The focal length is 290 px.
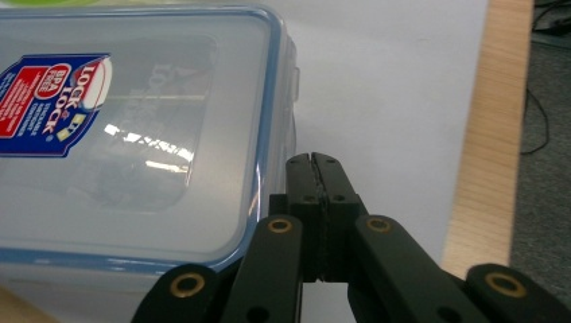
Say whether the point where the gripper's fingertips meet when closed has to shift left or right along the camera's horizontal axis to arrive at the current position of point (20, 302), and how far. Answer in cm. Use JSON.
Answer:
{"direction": "left", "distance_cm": 14.9}

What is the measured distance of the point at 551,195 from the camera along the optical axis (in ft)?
2.961

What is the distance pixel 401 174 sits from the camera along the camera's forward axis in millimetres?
175

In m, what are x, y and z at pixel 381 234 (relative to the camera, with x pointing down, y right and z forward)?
(0.017, 0.022, 0.067)

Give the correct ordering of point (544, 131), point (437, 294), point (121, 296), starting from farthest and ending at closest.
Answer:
1. point (544, 131)
2. point (121, 296)
3. point (437, 294)

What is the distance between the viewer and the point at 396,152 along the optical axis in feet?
0.593

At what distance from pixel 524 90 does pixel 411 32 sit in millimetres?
92

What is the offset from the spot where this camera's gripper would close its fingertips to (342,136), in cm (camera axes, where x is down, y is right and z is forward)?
(-2.2, 2.8, 7.5)

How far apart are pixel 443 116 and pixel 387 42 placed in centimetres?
7.1

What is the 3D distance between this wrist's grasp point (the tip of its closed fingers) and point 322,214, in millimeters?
32

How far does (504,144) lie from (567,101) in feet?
4.047

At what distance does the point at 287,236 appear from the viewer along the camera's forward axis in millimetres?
68

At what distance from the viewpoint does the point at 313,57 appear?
0.705 feet

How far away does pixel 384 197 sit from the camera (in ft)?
0.558

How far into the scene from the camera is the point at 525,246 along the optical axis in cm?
85.7

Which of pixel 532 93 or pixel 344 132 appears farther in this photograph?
pixel 532 93

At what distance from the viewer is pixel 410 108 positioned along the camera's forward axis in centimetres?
19.2

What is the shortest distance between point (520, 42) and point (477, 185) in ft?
0.447

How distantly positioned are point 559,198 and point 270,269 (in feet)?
3.932

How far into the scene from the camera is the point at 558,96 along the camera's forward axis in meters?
1.059

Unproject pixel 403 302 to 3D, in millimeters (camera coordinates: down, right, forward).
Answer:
(24, 20, 49)

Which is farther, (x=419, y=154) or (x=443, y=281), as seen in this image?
(x=419, y=154)

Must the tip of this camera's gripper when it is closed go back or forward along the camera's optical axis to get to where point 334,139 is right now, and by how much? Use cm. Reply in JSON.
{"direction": "forward", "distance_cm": 7.5}

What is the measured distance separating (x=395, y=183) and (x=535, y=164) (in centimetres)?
108.4

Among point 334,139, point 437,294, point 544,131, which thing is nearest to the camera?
point 437,294

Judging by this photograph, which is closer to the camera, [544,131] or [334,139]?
[334,139]

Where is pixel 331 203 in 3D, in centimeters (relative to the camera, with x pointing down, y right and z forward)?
(1.2, 1.3, 8.0)
